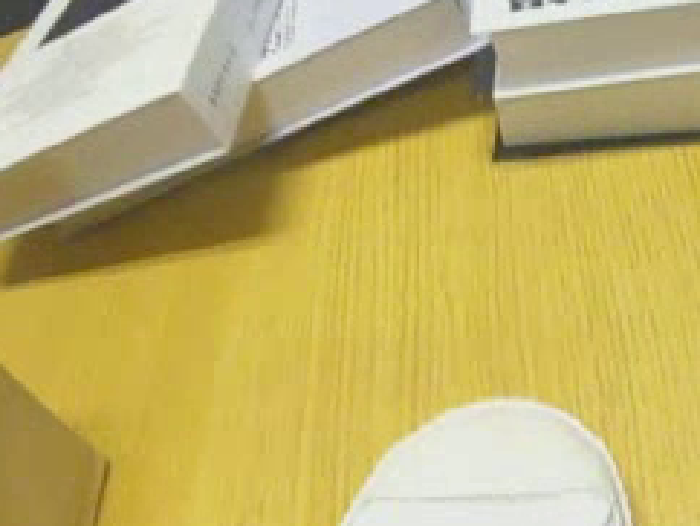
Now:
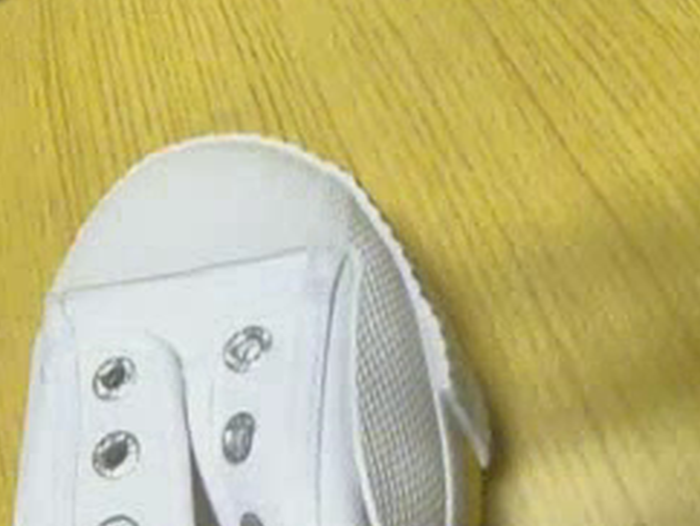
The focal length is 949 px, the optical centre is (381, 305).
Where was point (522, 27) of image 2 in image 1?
out of view
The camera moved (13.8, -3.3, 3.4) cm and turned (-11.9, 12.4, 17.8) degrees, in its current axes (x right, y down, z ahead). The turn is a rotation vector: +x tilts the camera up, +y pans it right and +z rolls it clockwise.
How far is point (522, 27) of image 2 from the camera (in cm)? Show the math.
Same point in image 1: out of view, so can't triangulate
Depth by eye ≈ 24.2 cm
